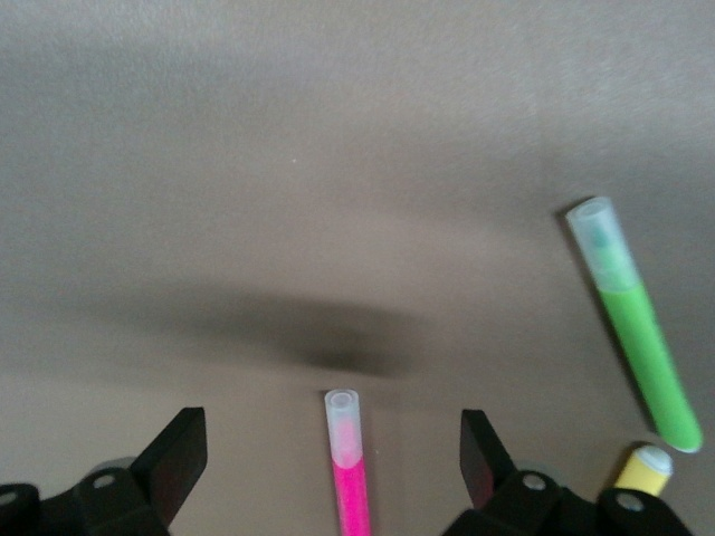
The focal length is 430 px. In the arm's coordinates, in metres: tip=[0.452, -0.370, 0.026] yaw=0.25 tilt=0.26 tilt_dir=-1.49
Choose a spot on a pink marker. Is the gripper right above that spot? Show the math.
Pink marker: pixel (341, 401)
Spot straight below the gripper: (342, 379)
Offset right in the picture ≈ -0.001 m
Offset up in the picture ≈ -0.010 m
Picture right, in the arm's axes = (cos(yaw), sin(yaw)) = (cos(0.25), sin(0.25)) = (0.969, 0.247)
Picture up, in the arm's axes = (-sin(yaw), cos(yaw)) = (-0.247, 0.969)
Move = offset right × picture right + offset up × picture up = -0.001 × (0.969, 0.247) + (-0.010) × (-0.247, 0.969) = (0.002, -0.010) m
Goal = tip + move = (0.452, -0.370) + (0.002, -0.010) = (0.454, -0.380) m
Length of the move = √(0.002² + (-0.010)²) = 0.010 m
Lined up (within 0.02 m)? 0.010 < 0.02, so yes
